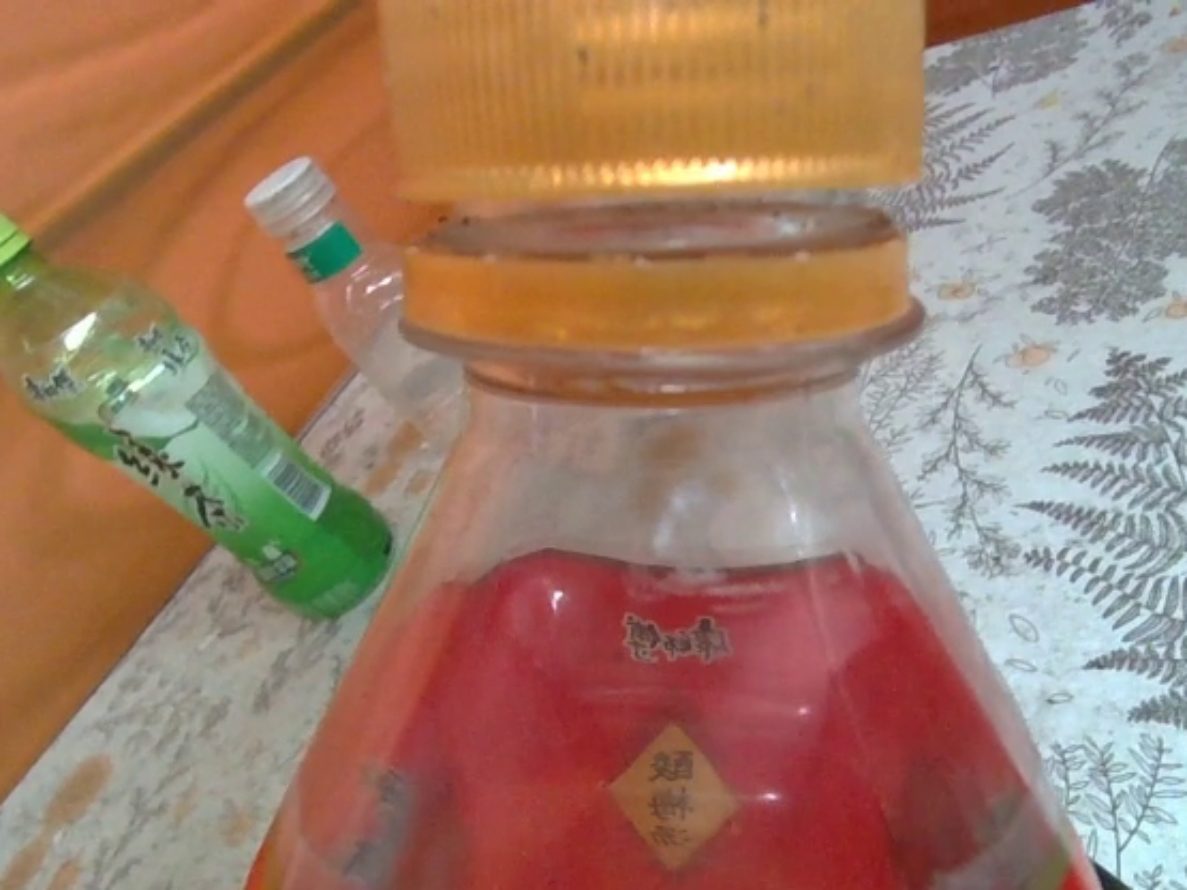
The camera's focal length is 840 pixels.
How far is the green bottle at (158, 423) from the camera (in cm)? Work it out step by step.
Real span: about 6.1 cm
Edge pixels: (123, 470), (211, 356)
Span in pixels = sqrt((211 - 123)^2 + (470 - 356)^2) = 144 px
Depth = focal length * real span / span in pixels = 840 * 6.1 / 144 = 35.6 cm
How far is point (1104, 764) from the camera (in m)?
0.224
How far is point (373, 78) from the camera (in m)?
0.687
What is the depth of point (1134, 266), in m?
0.343
